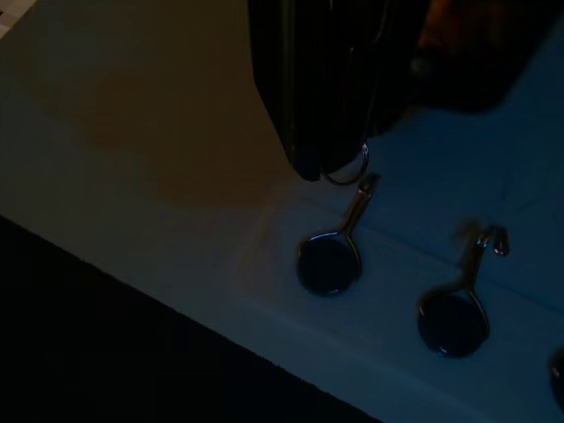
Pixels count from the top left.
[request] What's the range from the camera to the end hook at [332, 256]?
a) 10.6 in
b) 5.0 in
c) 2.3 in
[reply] b
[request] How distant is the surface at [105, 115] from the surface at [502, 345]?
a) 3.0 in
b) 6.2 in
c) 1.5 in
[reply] b
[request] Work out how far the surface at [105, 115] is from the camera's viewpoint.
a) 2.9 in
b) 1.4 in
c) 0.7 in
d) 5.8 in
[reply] d
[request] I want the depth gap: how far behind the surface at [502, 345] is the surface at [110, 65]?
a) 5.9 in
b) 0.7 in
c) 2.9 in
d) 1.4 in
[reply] d
